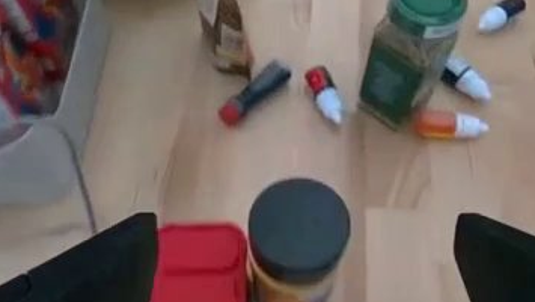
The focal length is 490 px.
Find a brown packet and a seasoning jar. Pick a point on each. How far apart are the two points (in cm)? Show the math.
Brown packet: at (220, 14), depth: about 34.3 cm
Seasoning jar: at (415, 35), depth: about 29.0 cm
Gap in the image plane: about 12.4 cm
Depth gap = 34.3 - 29.0 = 5.3 cm
Distance = sqrt(gap in the image plane^2 + depth gap^2) = sqrt(12.4^2 + 5.3^2) = 13.5 cm
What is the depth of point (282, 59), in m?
0.406
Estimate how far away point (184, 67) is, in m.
0.403
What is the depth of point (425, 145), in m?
0.362
